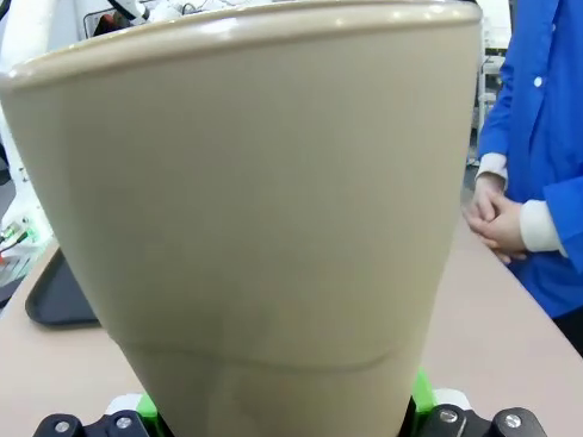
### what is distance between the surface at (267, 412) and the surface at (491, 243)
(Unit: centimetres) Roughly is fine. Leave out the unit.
60

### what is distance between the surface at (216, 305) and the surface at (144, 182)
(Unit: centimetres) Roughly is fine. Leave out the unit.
2

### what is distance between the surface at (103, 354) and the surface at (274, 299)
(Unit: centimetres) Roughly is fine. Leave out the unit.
37

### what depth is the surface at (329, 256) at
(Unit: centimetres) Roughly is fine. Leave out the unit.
6

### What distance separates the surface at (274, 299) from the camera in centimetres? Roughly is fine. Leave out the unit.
6

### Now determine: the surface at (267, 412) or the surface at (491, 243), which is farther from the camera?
surface at (491, 243)

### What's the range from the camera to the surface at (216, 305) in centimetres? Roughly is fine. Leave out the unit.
6

